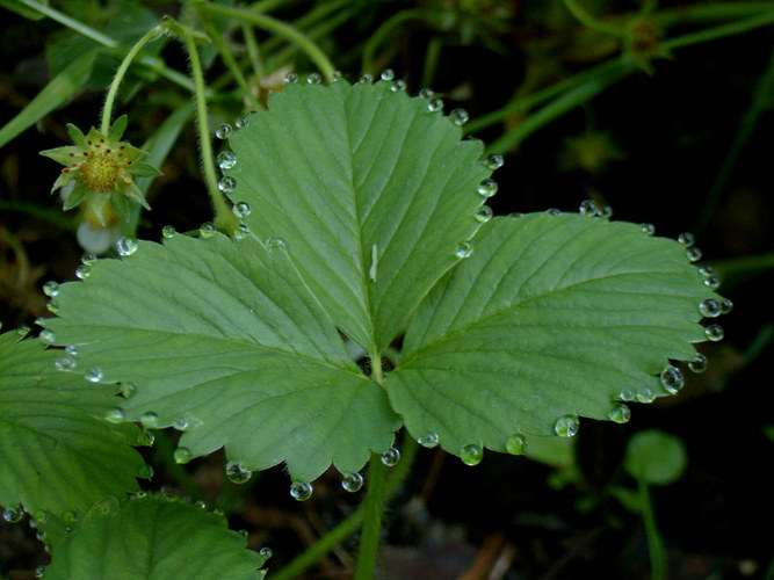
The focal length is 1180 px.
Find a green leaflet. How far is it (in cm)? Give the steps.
Position in the image: (229, 353)
Edge pixels: (72, 283), (389, 443)
Apparent size = √((389 − 72)² + (443 − 283)²) = 355 px
Physical size ≈ 3.2 cm
Depth = focal length × physical size ÷ apparent size = 1180 × 3.2 ÷ 355 = 10.6 cm
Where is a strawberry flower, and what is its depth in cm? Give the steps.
Position in the image: (101, 172)
Edge pixels: (67, 124), (147, 209)
Apparent size = √((147 − 67)² + (209 − 124)²) = 117 px
Physical size ≈ 1.2 cm
Depth = focal length × physical size ÷ apparent size = 1180 × 1.2 ÷ 117 = 12.1 cm
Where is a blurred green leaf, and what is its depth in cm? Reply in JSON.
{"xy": [656, 457], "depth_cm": 15.9}
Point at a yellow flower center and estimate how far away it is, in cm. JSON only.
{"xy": [100, 169], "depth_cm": 11.9}
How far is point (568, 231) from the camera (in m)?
0.118
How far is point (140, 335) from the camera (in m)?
0.106
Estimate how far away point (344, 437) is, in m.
0.106
